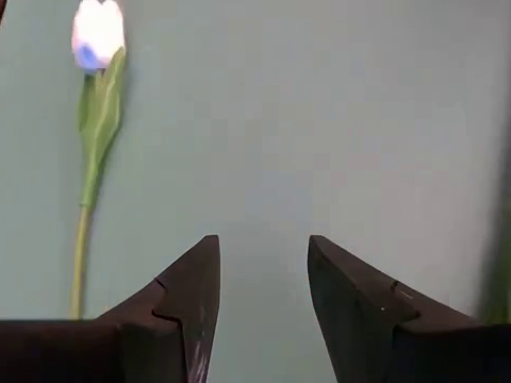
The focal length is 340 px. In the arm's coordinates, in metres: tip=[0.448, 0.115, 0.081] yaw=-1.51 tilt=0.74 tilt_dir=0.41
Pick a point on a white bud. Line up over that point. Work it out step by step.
White bud: at (96, 31)
Spot straight below the gripper: (296, 273)
Error right in the image ≈ -0.121 m
Error up in the image ≈ 0.158 m
Image right, in the arm's axes = (cos(yaw), sin(yaw)) = (cos(-1.51), sin(-1.51)) = (0.061, -0.998)
Image up, in the arm's axes = (-sin(yaw), cos(yaw)) = (0.998, 0.061)
Move = error right × image right + error up × image up = -0.121 × (0.061, -0.998) + 0.158 × (0.998, 0.061) = (0.150, 0.130) m
New position = tip + move = (0.448, 0.115) + (0.150, 0.130) = (0.598, 0.245) m
Length of the move = √(0.150² + 0.130²) = 0.198 m
Already lined up (within 0.02 m)? 0.198 ≥ 0.02, so no
